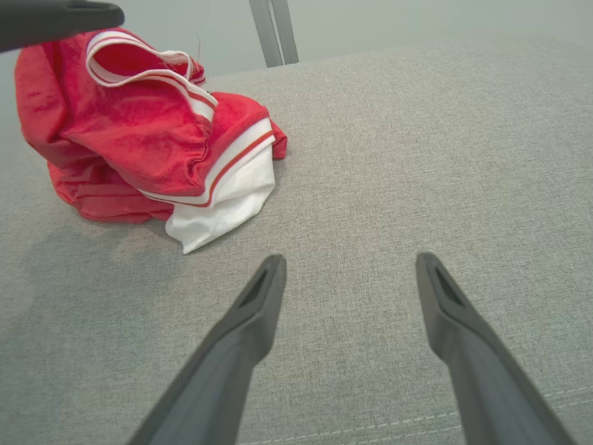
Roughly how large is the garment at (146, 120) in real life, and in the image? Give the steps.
True span: about 13.8 cm
Edge pixels: (108, 221), (173, 51)
Apparent span = sqrt((173 - 108)^2 + (221 - 51)^2) = 182 px
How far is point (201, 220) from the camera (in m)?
0.227
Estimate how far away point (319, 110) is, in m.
0.341
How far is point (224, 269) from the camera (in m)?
0.228
